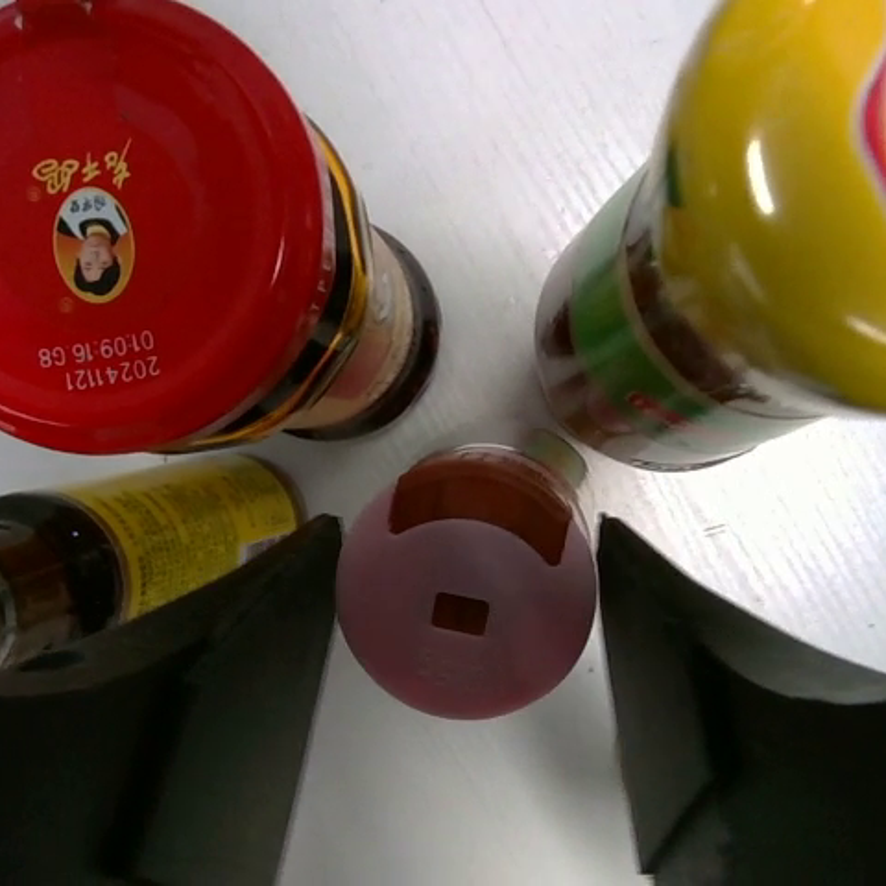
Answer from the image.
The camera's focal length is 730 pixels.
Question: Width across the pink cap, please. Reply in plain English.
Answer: Measured across, the pink cap comes to 4.5 centimetres.

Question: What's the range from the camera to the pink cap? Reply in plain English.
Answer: The range from the camera to the pink cap is 12.2 centimetres.

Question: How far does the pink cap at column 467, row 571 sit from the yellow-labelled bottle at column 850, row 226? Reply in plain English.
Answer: The distance of the yellow-labelled bottle at column 850, row 226 from the pink cap at column 467, row 571 is about 9.1 centimetres.

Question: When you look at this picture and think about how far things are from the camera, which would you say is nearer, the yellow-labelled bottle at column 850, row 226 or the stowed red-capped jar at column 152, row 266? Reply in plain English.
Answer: The yellow-labelled bottle at column 850, row 226 and the stowed red-capped jar at column 152, row 266 differ in depth, and the closer of them is the yellow-labelled bottle.

